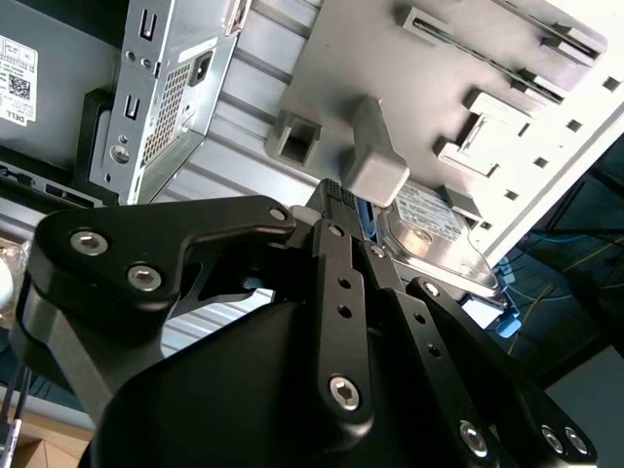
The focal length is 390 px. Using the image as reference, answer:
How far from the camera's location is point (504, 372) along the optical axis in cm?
9.3

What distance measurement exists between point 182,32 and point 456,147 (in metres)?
0.25

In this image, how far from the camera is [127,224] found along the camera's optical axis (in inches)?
3.19

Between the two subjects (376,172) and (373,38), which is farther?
(373,38)

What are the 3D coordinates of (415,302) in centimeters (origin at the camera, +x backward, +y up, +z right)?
(-10.2, -1.9, 2.8)

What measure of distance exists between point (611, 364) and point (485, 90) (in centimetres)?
176.5

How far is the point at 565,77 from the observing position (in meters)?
0.32

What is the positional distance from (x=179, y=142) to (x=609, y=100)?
369mm

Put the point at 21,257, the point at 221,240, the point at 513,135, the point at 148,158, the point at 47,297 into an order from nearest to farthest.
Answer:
the point at 47,297, the point at 221,240, the point at 148,158, the point at 513,135, the point at 21,257

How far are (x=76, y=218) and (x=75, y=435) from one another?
1.13 m

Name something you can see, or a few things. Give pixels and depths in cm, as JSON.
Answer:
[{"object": "grey block", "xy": [376, 166], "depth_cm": 21.9}]

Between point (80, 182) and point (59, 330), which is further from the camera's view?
point (80, 182)

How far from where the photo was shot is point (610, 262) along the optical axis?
4.580 ft

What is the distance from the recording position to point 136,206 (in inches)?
3.43

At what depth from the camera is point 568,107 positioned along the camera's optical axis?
0.33 m

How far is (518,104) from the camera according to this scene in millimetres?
329

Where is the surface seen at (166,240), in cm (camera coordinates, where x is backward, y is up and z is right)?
(-8.2, -0.2, -3.1)

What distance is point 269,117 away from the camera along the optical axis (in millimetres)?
353
